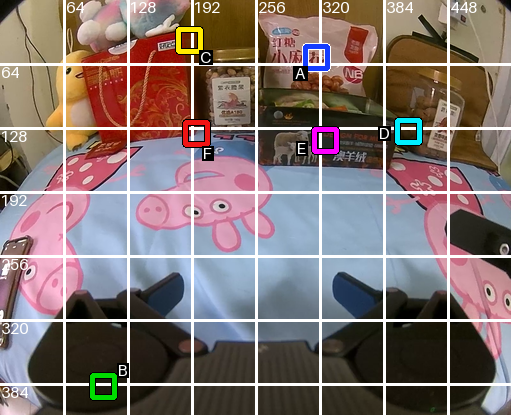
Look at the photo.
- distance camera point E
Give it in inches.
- About 11.5 inches.
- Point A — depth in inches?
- About 13.6 inches.
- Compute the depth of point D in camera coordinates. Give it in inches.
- About 15.1 inches.
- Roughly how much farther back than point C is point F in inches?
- About 4.4 inches.
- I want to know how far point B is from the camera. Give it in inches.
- About 1.5 inches.
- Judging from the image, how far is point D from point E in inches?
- About 9.4 inches.
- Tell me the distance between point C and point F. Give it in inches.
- About 7.0 inches.
